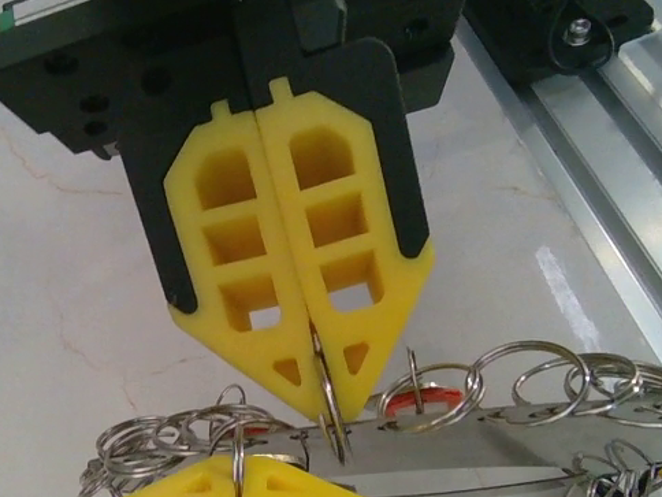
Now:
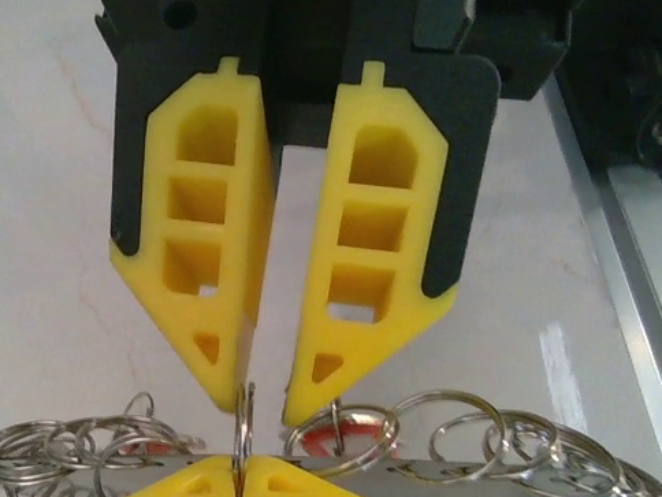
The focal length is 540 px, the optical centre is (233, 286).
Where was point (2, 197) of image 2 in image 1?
out of view
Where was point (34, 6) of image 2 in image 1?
out of view
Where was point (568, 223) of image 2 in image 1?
[508, 148]
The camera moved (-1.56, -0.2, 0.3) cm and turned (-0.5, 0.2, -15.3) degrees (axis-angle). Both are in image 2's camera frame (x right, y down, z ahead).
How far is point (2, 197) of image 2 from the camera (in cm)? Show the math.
In image 1: out of view, so can't triangulate
Depth ≈ 36.1 cm
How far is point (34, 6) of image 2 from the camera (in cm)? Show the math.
In image 1: out of view, so can't triangulate
Depth ≈ 47.7 cm
